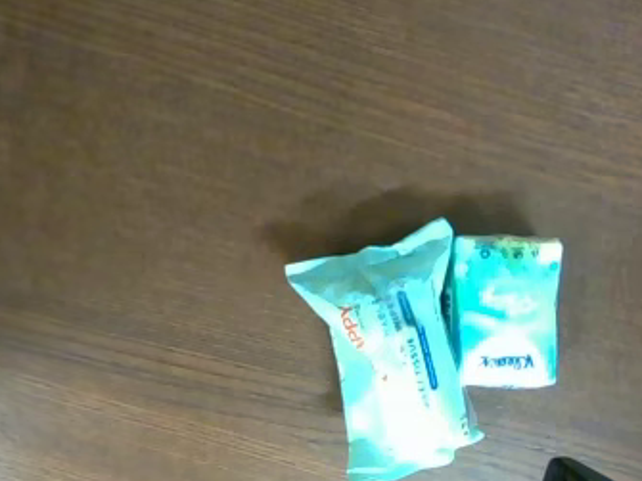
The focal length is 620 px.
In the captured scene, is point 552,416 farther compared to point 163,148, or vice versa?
point 552,416

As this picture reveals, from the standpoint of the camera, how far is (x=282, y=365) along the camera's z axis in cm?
34.5

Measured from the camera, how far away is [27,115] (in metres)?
0.325

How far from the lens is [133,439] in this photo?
338 millimetres

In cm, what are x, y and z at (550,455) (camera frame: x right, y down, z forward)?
(12.8, 12.1, 36.2)

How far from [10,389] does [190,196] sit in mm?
151

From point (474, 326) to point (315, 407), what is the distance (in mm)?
97

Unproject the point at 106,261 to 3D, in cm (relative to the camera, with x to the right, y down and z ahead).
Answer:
(-11.9, 1.1, 33.3)

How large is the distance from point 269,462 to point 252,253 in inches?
4.70

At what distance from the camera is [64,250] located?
330 mm

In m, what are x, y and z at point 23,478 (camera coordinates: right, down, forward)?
(-0.172, 0.138, 0.333)

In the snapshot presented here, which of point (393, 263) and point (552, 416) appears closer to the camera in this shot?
point (393, 263)

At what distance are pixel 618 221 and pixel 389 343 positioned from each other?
0.489 feet

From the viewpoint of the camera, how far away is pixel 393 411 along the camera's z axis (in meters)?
0.322

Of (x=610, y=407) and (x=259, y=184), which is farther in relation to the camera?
(x=610, y=407)

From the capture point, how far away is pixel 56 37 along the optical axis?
1.068 ft

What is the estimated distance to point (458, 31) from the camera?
1.136ft

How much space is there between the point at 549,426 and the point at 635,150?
0.157 meters

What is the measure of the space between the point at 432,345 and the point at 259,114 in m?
0.150

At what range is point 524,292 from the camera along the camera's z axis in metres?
0.324

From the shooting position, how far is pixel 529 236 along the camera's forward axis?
0.355 metres
